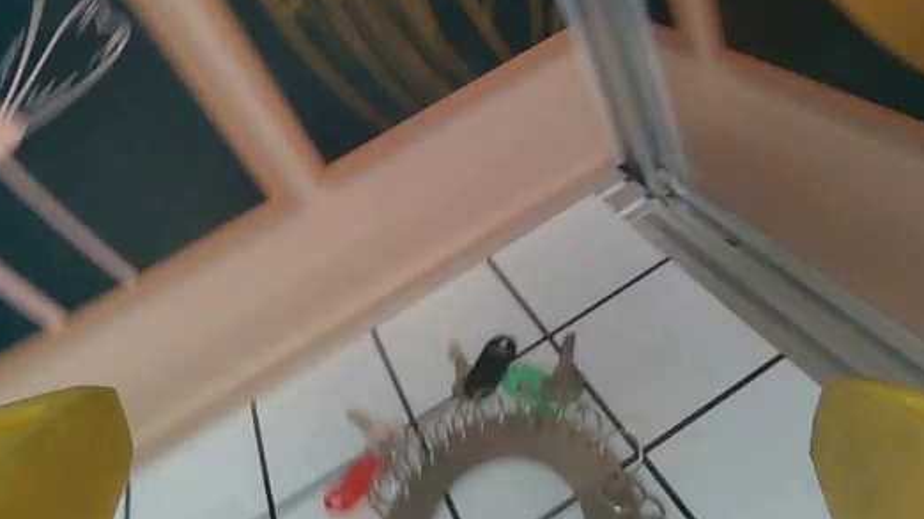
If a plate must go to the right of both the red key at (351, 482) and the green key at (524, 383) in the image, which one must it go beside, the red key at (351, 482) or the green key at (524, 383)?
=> the green key
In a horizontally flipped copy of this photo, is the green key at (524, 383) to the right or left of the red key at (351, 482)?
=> left
